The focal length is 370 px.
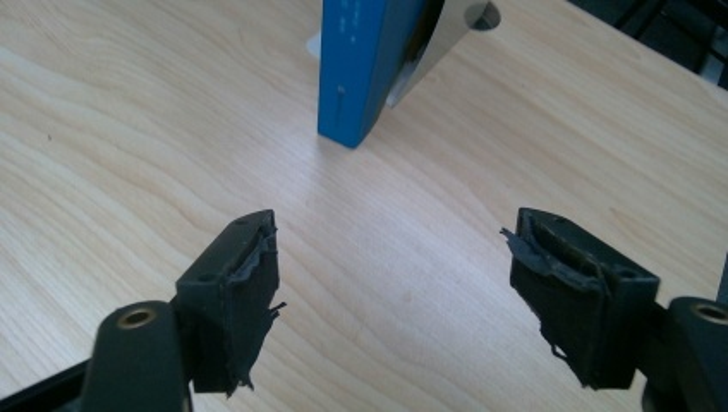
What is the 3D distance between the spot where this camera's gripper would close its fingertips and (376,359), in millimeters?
107

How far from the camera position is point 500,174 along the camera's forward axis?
25.4 cm

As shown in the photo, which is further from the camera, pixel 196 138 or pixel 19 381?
pixel 196 138

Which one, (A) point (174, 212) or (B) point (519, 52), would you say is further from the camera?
(B) point (519, 52)

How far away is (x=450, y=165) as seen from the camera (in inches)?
9.85

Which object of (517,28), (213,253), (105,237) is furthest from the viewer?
(517,28)

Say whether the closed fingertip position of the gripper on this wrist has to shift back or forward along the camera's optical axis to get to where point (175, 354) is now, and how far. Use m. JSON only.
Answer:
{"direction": "back", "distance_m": 0.058}

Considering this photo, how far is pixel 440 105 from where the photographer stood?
0.892 ft

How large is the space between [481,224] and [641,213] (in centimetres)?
12.0

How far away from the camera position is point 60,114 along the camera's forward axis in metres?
0.22

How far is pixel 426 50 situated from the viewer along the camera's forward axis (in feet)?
0.84

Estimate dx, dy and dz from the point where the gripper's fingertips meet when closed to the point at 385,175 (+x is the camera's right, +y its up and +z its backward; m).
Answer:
(0.005, 0.026, -0.127)

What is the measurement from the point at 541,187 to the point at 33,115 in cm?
32.3

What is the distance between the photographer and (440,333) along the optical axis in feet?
0.66

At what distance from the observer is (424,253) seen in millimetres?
221

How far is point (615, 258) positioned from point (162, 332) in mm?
83

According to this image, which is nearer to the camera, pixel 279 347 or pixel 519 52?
pixel 279 347

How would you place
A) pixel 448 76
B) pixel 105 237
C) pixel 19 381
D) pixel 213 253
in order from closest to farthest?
pixel 213 253
pixel 19 381
pixel 105 237
pixel 448 76

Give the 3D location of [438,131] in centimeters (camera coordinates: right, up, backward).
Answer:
(5.3, 5.2, -26.1)

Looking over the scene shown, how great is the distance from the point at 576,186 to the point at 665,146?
0.319 feet

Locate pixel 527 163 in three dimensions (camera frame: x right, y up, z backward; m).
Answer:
(0.115, 0.029, -0.261)

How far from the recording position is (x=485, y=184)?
0.25 m

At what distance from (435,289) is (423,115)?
123 millimetres

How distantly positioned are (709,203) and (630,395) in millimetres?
164

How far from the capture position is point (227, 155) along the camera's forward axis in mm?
229

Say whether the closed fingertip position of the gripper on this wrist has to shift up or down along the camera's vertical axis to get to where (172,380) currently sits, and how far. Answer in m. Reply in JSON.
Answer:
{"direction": "down", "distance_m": 0.017}

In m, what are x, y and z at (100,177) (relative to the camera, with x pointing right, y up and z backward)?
(-0.150, 0.016, -0.211)
